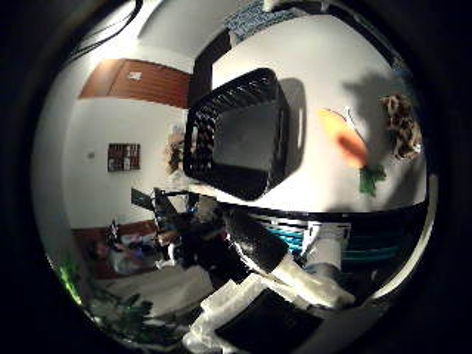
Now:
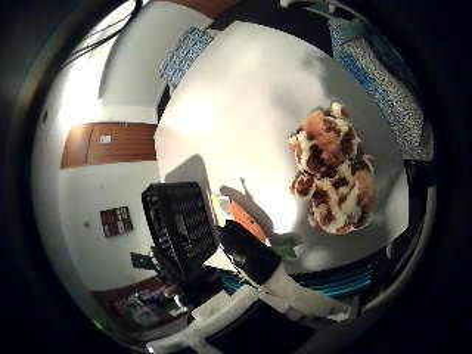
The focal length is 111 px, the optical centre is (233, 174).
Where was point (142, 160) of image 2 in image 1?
[167, 102]
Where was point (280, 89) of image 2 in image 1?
out of view
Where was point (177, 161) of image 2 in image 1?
hidden
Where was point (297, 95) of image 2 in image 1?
out of view
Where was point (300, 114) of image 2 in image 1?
out of view
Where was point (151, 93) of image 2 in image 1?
[193, 43]
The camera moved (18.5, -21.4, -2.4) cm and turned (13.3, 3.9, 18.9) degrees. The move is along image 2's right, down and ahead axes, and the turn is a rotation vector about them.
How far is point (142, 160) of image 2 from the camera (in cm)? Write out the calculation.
In image 1: (167, 102)
Lens distortion: too large to triangulate
Depth by eye ≈ 232.6 cm
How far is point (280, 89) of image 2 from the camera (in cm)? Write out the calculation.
In image 1: out of view, so can't triangulate
Depth by eye ≈ 16.7 cm
